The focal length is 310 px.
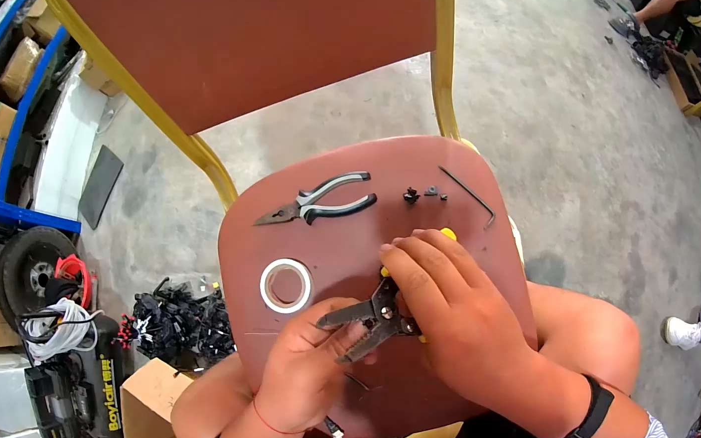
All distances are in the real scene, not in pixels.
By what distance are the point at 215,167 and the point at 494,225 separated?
0.406 m

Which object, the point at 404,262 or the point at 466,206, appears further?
the point at 466,206

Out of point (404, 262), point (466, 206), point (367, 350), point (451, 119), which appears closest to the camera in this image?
point (367, 350)

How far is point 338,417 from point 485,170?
364mm

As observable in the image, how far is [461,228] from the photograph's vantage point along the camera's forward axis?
0.352m

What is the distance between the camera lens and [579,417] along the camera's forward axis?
0.164 metres

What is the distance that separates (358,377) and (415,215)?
210 mm

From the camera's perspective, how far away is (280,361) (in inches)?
8.02

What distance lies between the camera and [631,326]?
0.228m

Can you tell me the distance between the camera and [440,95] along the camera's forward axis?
1.335 ft

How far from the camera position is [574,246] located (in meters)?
0.726

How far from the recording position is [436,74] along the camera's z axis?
15.04 inches

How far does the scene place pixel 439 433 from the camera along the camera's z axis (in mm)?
482

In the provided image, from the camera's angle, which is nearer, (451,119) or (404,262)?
(404,262)

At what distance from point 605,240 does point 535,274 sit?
0.965 ft

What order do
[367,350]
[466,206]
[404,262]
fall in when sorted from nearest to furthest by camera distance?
[367,350] → [404,262] → [466,206]

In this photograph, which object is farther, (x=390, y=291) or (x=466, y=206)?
(x=466, y=206)

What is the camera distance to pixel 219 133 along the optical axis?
0.986 metres

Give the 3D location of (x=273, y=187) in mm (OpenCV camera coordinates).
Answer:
(-101, -42, 394)

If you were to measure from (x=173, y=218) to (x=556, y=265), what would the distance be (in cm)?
123.7

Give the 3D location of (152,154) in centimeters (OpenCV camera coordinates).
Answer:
(-78.9, -26.1, 100.8)

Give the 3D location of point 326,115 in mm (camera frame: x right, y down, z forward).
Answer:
(-78, -315, 901)

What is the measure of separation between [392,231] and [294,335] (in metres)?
0.189
